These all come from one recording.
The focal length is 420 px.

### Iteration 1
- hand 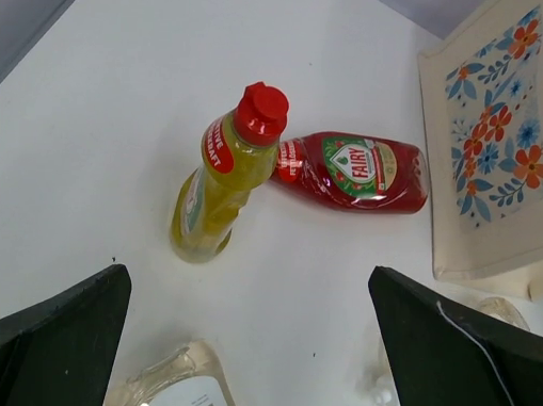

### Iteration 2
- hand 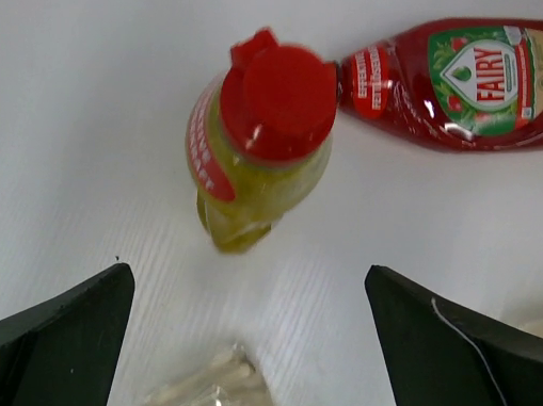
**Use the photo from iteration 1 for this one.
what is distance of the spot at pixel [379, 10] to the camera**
63.1 cm

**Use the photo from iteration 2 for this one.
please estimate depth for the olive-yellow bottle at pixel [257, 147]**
10.1 cm

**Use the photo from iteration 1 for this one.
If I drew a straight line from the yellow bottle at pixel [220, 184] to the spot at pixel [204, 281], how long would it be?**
15.1 cm

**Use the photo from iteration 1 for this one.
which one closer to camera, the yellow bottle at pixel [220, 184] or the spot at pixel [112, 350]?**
the spot at pixel [112, 350]

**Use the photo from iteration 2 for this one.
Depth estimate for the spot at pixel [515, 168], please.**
31.9 cm

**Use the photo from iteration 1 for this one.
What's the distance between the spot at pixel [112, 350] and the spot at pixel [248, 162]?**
14.7 cm

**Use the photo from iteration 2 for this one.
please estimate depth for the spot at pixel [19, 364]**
7.4 cm

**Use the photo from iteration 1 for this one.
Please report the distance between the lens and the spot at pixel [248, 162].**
25.2 cm

